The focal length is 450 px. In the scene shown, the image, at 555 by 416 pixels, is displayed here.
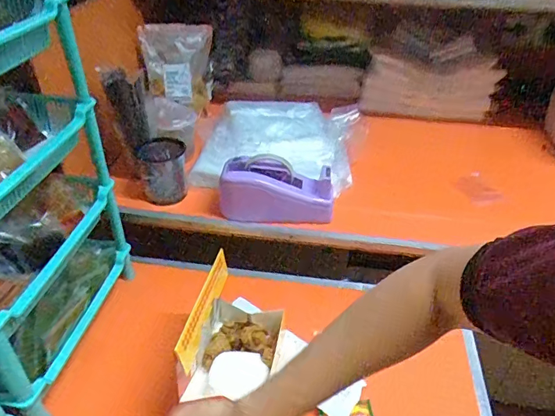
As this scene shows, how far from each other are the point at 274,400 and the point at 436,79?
0.877 m

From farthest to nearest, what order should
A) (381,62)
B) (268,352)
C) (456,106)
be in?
(456,106), (381,62), (268,352)

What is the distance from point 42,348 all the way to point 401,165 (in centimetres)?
92.6

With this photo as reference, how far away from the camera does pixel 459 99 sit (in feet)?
3.748

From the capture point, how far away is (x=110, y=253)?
737 mm

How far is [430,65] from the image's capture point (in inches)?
39.72

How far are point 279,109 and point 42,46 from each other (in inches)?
21.71

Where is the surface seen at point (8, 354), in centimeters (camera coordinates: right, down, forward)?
(-30.7, 16.7, 51.1)

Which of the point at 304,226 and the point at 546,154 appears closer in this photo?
the point at 304,226

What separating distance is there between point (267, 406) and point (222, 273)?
0.248 meters

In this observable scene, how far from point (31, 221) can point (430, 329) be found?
1.657 ft

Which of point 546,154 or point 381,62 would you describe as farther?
point 381,62

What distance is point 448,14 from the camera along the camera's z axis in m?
0.920

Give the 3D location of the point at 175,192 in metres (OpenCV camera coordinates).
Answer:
(-0.186, -0.029, 0.819)

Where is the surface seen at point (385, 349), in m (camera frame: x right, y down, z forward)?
(0.094, 0.123, 0.390)

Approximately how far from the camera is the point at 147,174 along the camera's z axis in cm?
80.3

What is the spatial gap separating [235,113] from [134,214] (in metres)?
0.347

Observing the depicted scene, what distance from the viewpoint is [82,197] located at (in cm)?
68.7

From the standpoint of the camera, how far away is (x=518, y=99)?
135.4 cm

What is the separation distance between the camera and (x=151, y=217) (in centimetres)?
80.8

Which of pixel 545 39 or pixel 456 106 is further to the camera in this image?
pixel 456 106

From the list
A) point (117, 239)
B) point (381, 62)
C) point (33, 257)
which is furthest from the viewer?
point (381, 62)

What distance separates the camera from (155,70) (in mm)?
988
